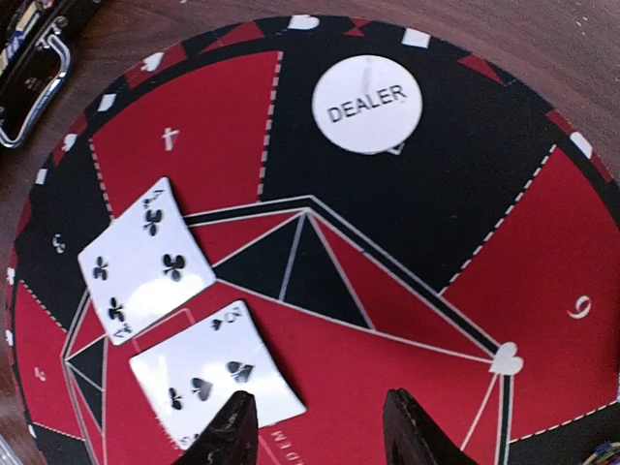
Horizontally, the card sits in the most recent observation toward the left.
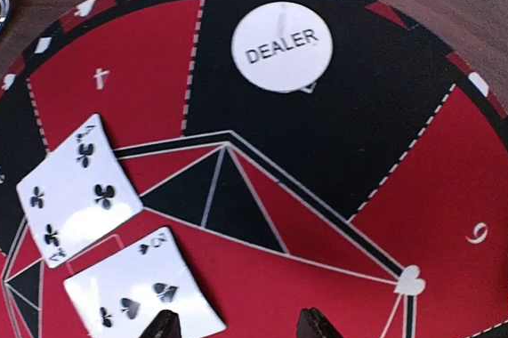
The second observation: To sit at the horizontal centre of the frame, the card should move right.
